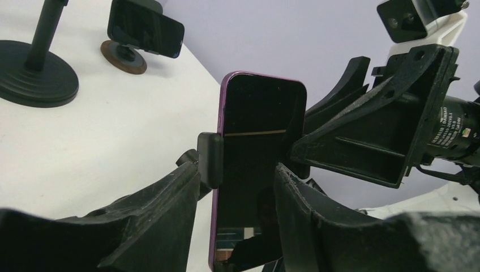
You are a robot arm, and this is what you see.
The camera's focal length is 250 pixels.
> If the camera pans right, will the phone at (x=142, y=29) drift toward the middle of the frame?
no
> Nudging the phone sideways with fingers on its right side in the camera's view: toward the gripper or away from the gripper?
away from the gripper
